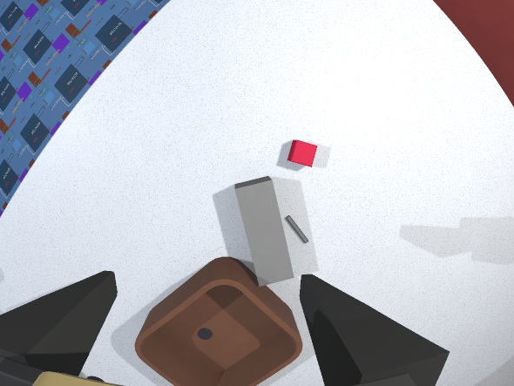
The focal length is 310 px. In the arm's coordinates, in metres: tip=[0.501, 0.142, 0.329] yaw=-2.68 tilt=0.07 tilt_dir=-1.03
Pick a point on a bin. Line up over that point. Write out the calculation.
Bin: pixel (231, 324)
Where the gripper would land: (223, 193)
Offset right in the image ≈ 0.008 m
Offset up in the image ≈ -0.177 m
Image right, in the arm's axes = (cos(yaw), sin(yaw)) = (cos(-2.68), sin(-2.68)) = (-0.895, -0.445)
Image up, in the arm's axes = (-sin(yaw), cos(yaw)) = (0.445, -0.895)
Move = offset right × image right + offset up × image up = 0.008 × (-0.895, -0.445) + (-0.177) × (0.445, -0.895) = (-0.086, 0.155) m
Target = tip + move = (0.501, 0.142) + (-0.086, 0.155) = (0.415, 0.297) m
Length of the move = √((-0.086)² + 0.155²) = 0.177 m
Lined up already (within 0.02 m)? 0.177 ≥ 0.02, so no
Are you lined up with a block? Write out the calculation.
Block: pixel (264, 230)
Where the gripper would land: (223, 193)
Offset right in the image ≈ 0.045 m
Offset up in the image ≈ -0.033 m
Image right, in the arm's axes = (cos(yaw), sin(yaw)) = (cos(-2.68), sin(-2.68)) = (-0.895, -0.445)
Image up, in the arm's axes = (-sin(yaw), cos(yaw)) = (0.445, -0.895)
Move = offset right × image right + offset up × image up = 0.045 × (-0.895, -0.445) + (-0.033) × (0.445, -0.895) = (-0.055, 0.010) m
Target = tip + move = (0.501, 0.142) + (-0.055, 0.010) = (0.446, 0.152) m
Length of the move = √((-0.055)² + 0.010²) = 0.056 m
Lined up (within 0.02 m)? 0.056 ≥ 0.02, so no
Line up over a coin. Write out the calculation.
Coin: pixel (205, 334)
Where the gripper would land: (223, 193)
Offset right in the image ≈ -0.027 m
Offset up in the image ≈ -0.193 m
Image right, in the arm's axes = (cos(yaw), sin(yaw)) = (cos(-2.68), sin(-2.68)) = (-0.895, -0.445)
Image up, in the arm's axes = (-sin(yaw), cos(yaw)) = (0.445, -0.895)
Move = offset right × image right + offset up × image up = -0.027 × (-0.895, -0.445) + (-0.193) × (0.445, -0.895) = (-0.062, 0.185) m
Target = tip + move = (0.501, 0.142) + (-0.062, 0.185) = (0.439, 0.327) m
Length of the move = √((-0.062)² + 0.185²) = 0.195 m
Lined up already (within 0.02 m)? 0.195 ≥ 0.02, so no
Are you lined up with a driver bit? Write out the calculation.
Driver bit: pixel (297, 229)
Where the gripper would land: (223, 193)
Offset right in the image ≈ 0.088 m
Offset up in the image ≈ -0.044 m
Image right, in the arm's axes = (cos(yaw), sin(yaw)) = (cos(-2.68), sin(-2.68)) = (-0.895, -0.445)
Image up, in the arm's axes = (-sin(yaw), cos(yaw)) = (0.445, -0.895)
Move = offset right × image right + offset up × image up = 0.088 × (-0.895, -0.445) + (-0.044) × (0.445, -0.895) = (-0.098, 0.000) m
Target = tip + move = (0.501, 0.142) + (-0.098, 0.000) = (0.403, 0.142) m
Length of the move = √((-0.098)² + 0.000²) = 0.098 m
Lined up (within 0.02 m)? 0.098 ≥ 0.02, so no
